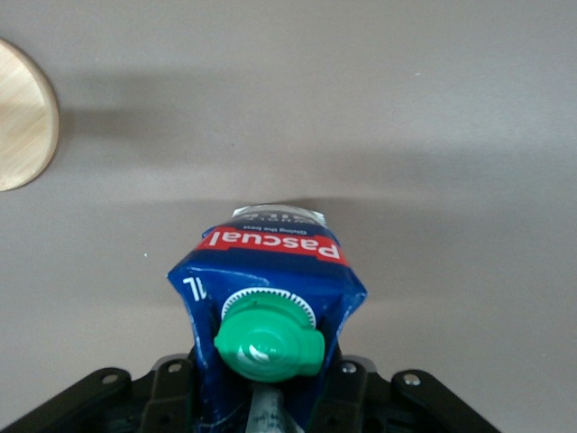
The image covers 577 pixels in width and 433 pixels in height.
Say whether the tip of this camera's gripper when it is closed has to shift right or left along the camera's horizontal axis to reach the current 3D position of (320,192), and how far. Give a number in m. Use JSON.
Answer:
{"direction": "right", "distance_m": 0.035}

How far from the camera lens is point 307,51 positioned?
0.907 feet

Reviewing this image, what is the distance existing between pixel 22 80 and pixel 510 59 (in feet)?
1.268

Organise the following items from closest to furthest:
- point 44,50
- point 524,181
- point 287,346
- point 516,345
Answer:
point 287,346
point 44,50
point 524,181
point 516,345

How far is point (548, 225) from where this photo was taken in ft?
1.012

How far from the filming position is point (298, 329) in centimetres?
11.0

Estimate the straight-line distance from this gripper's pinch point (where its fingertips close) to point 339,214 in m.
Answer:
0.164

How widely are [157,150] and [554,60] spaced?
0.332 metres

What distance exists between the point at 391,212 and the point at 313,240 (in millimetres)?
181

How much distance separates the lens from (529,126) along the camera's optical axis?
291 mm

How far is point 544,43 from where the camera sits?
0.278m

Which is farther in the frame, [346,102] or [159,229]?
[159,229]

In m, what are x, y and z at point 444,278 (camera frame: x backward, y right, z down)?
(-0.318, 0.139, 0.053)

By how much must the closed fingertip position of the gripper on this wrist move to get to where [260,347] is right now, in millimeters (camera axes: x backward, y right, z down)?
(55, 1, -22)

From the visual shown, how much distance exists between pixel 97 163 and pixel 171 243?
9.0 cm

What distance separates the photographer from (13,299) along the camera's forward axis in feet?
1.039

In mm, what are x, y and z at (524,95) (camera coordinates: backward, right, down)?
(-285, 192, -103)

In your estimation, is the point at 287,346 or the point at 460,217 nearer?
the point at 287,346

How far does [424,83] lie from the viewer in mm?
282

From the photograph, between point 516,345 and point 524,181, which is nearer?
point 524,181

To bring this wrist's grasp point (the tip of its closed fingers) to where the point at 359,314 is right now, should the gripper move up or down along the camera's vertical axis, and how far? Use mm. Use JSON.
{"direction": "down", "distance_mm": 25}

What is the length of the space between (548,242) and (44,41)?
0.456 metres

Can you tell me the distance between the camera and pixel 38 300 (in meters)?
0.317

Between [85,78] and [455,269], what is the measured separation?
35.5cm

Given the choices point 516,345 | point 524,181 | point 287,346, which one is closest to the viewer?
point 287,346

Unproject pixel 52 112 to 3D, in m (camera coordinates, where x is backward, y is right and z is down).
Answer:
(-0.277, -0.191, -0.087)

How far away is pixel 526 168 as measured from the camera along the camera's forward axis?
0.977 feet
